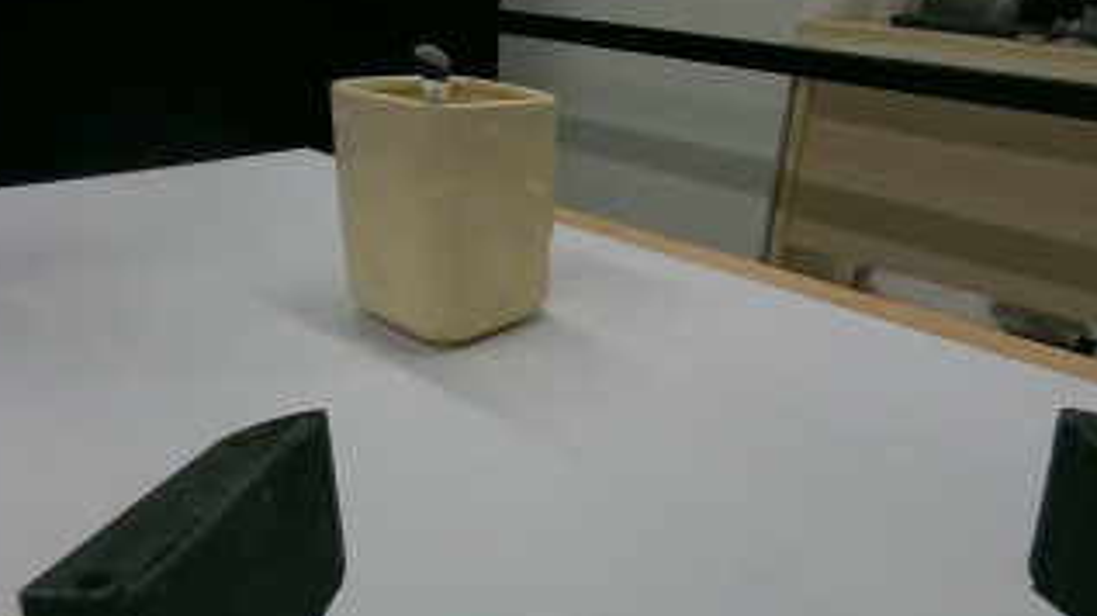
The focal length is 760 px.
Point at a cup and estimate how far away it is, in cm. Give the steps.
Position in the image: (448, 202)
Edges: (340, 195), (555, 195)
Span in pixels = 555 - 340 = 215 px
Physical span: about 9.8 cm
Distance from the camera = focal length * physical span / span in pixels = 760 * 9.8 / 215 = 34.6 cm
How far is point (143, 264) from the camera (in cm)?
41.6
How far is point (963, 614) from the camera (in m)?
0.22
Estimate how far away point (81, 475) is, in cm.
24.7
